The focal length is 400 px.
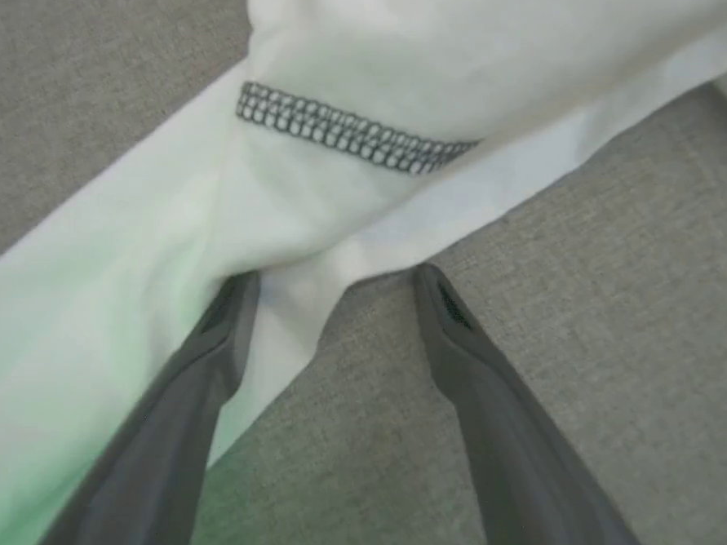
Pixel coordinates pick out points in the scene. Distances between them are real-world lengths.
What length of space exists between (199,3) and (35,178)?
2.72 inches

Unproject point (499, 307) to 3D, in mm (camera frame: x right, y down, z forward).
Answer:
(32, 8, 100)

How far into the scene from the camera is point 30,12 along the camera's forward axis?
10.9 centimetres

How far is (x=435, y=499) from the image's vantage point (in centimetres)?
9.3

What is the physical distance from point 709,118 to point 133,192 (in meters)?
0.154

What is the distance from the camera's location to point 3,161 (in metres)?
0.099

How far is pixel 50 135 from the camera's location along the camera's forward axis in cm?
10.1

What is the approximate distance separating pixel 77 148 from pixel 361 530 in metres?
0.121

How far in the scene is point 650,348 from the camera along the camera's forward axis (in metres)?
0.099

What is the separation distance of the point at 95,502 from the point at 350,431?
5.4 cm

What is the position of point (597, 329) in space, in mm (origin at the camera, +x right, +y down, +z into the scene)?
(55, 13, 100)

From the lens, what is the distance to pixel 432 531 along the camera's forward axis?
92mm

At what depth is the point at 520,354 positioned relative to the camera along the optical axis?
0.098m

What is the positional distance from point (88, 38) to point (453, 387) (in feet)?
0.456

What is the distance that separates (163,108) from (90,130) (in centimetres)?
2.1

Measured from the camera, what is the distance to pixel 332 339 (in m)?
0.099

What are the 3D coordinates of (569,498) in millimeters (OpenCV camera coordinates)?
(28, 31, 58)

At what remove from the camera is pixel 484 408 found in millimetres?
72
